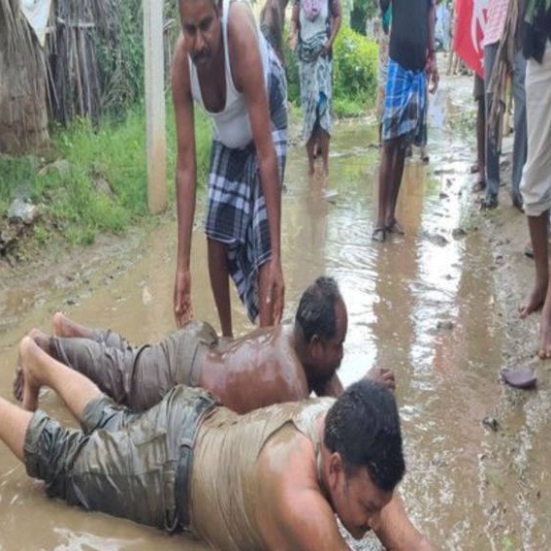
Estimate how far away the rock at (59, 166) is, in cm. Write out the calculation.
Edge pixels: (47, 167), (69, 167)
Real size ~ 15.4 cm
Size in pixels = 69 - 47 = 22 px
Focal length ~ 840 px
Depth = focal length * real size / size in pixels = 840 * 15.4 / 22 = 588.0 cm
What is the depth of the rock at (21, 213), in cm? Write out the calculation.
Edge pixels: (7, 211), (39, 211)
Real size ~ 18.9 cm
Size in pixels = 39 - 7 = 32 px
Depth = focal length * real size / size in pixels = 840 * 18.9 / 32 = 496.1 cm
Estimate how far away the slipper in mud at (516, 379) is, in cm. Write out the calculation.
Edge pixels: (501, 377), (537, 377)
Real size ~ 14.5 cm
Size in pixels = 537 - 501 = 36 px
Depth = focal length * real size / size in pixels = 840 * 14.5 / 36 = 338.3 cm
